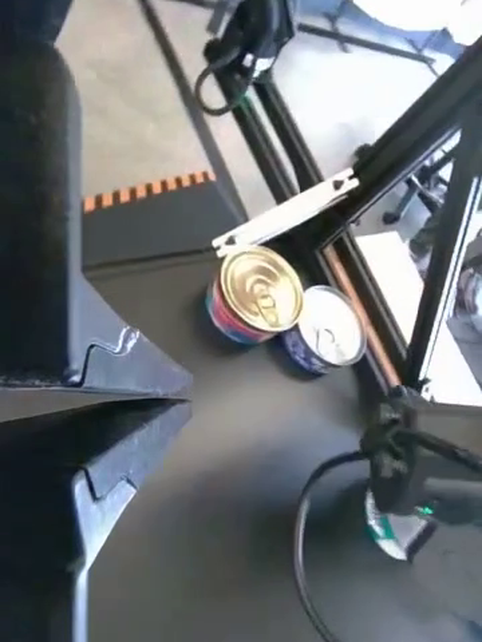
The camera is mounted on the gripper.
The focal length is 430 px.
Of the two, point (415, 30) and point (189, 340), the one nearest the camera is point (189, 340).
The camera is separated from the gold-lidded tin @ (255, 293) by 15.7 inches.
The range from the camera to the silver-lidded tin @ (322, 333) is 16.9 inches.
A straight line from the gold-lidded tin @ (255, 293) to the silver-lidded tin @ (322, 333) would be 3.2 inches long.
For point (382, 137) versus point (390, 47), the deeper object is point (390, 47).
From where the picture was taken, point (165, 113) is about 68.5 inches away.
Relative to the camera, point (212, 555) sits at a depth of 12.6 inches.
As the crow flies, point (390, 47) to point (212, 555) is 132.8 inches.
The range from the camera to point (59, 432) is 2.9 inches.
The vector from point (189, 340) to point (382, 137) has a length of 9.9 inches.
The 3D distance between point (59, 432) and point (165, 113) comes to 73.6 inches.
